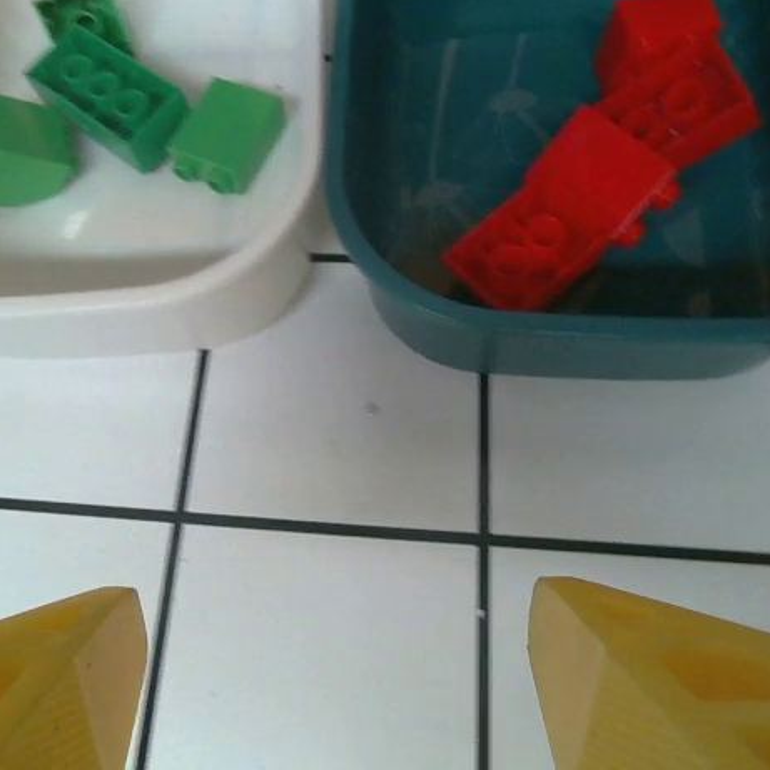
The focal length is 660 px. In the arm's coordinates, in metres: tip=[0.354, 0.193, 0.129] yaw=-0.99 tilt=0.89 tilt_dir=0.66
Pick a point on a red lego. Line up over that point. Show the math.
Red lego: at (692, 106)
Spot straight below the gripper: (375, 646)
Offset right in the picture: about 0.121 m
Offset up in the picture: about 0.170 m
Picture right, in the arm's axes = (cos(yaw), sin(yaw)) = (cos(-0.99), sin(-0.99)) = (0.549, -0.836)
Picture up, in the arm's axes = (-sin(yaw), cos(yaw)) = (0.836, 0.549)
Move = offset right * picture right + offset up * picture up = 0.121 * (0.549, -0.836) + 0.170 * (0.836, 0.549) = (0.209, -0.008) m
New position = tip + move = (0.354, 0.193) + (0.209, -0.008) = (0.563, 0.185) m
Distance to move = sqrt(0.209^2 + (-0.008)^2) = 0.209 m
Lined up before the move (within 0.02 m)? 0.209 >= 0.02, so no
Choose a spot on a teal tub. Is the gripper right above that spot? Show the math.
Teal tub: at (465, 64)
Spot straight below the gripper: (375, 646)
Offset right in the picture: about 0.050 m
Offset up in the picture: about 0.220 m
Picture right, in the arm's axes = (cos(yaw), sin(yaw)) = (cos(-0.99), sin(-0.99)) = (0.549, -0.836)
Picture up, in the arm's axes = (-sin(yaw), cos(yaw)) = (0.836, 0.549)
Move = offset right * picture right + offset up * picture up = 0.050 * (0.549, -0.836) + 0.220 * (0.836, 0.549) = (0.211, 0.079) m
New position = tip + move = (0.354, 0.193) + (0.211, 0.079) = (0.565, 0.272) m
Distance to move = sqrt(0.211^2 + 0.079^2) = 0.225 m
Lined up (within 0.02 m)? 0.225 >= 0.02, so no
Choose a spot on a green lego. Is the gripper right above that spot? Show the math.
Green lego: at (221, 147)
Spot straight below the gripper: (375, 646)
Offset right in the picture: about -0.047 m
Offset up in the picture: about 0.176 m
Picture right, in the arm's axes = (cos(yaw), sin(yaw)) = (cos(-0.99), sin(-0.99)) = (0.549, -0.836)
Picture up, in the arm's axes = (-sin(yaw), cos(yaw)) = (0.836, 0.549)
Move = offset right * picture right + offset up * picture up = -0.047 * (0.549, -0.836) + 0.176 * (0.836, 0.549) = (0.121, 0.136) m
New position = tip + move = (0.354, 0.193) + (0.121, 0.136) = (0.475, 0.329) m
Distance to move = sqrt(0.121^2 + 0.136^2) = 0.182 m
Lined up (within 0.02 m)? 0.182 >= 0.02, so no
